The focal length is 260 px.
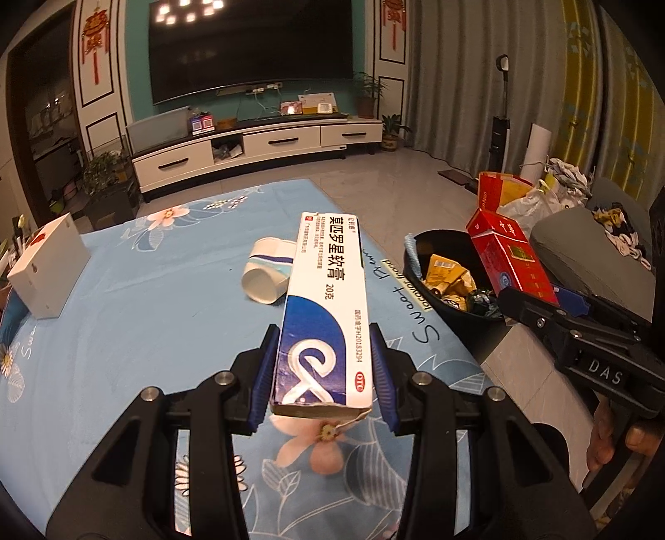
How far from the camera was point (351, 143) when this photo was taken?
77.87 inches

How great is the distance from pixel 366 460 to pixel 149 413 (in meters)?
0.195

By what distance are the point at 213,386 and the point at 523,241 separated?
22.8 cm

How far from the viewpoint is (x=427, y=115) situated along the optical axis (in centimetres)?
211.1

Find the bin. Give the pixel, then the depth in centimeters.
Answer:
(437, 245), 44.4 centimeters

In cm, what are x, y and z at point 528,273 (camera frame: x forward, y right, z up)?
(13.8, 14.7, -0.5)

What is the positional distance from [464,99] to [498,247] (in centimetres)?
236.7

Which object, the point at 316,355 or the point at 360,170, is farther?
the point at 360,170

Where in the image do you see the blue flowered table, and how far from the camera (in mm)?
(145, 315), 288 mm

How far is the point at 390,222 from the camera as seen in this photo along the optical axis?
1269 mm

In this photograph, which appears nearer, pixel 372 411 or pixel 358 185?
pixel 372 411

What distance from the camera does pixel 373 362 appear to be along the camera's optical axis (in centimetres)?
10.3

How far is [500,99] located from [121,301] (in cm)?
241.0

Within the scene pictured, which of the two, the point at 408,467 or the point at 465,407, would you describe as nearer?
the point at 465,407

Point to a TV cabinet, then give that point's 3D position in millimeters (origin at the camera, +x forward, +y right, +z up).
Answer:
(258, 145), at (1697, -472, 895)

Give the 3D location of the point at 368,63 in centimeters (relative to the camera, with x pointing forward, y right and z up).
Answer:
(179.5, 42.7, 189.8)

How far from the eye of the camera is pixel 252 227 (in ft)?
1.464

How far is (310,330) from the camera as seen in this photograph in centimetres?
11.2

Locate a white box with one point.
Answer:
(48,270)

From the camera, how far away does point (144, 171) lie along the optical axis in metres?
1.404

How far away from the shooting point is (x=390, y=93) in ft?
6.792

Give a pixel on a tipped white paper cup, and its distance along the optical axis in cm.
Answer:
(266, 273), 28.8 cm
